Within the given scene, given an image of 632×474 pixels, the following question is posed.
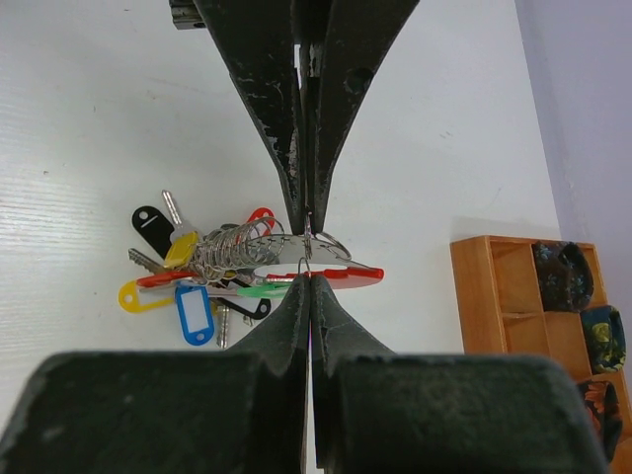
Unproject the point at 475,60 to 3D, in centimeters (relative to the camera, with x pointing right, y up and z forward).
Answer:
(23.7, 26.4, 56.8)

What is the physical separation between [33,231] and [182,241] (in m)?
0.091

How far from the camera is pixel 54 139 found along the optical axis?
0.846 feet

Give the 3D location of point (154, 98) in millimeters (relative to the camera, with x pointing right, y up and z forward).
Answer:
(-126, 110, 300)

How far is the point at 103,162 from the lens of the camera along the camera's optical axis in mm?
271

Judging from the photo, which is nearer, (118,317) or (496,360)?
(496,360)

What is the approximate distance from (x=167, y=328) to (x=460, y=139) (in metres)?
0.424

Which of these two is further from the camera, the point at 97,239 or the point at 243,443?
the point at 97,239

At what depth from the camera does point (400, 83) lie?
464 millimetres

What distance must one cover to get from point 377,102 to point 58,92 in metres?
0.306

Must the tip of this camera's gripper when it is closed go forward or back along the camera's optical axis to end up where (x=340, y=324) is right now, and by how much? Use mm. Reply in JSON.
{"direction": "back", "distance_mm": 55}

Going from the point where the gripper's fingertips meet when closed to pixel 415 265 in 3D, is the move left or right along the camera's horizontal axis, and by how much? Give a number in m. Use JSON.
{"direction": "right", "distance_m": 0.109}

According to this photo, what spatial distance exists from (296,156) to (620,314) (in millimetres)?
609

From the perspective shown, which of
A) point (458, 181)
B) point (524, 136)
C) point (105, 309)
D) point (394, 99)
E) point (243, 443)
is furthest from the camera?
point (524, 136)

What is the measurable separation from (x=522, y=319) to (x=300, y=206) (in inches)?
16.07

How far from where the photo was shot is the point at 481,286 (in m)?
0.411

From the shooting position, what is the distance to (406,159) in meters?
0.441

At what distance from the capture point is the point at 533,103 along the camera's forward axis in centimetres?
63.9

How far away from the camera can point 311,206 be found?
15.4cm

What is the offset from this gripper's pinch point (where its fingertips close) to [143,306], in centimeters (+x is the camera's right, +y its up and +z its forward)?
(-11.7, -3.0, 11.6)

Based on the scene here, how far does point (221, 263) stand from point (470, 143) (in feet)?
1.409

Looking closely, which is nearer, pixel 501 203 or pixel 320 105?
pixel 320 105

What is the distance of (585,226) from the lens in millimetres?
580

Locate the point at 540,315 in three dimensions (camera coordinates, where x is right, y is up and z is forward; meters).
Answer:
(0.257, -0.088, 0.438)

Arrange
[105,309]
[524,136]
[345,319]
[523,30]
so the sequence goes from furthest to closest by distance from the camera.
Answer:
[523,30] → [524,136] → [105,309] → [345,319]

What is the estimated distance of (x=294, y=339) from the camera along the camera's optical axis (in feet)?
0.277

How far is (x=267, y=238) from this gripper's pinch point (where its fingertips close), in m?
0.032
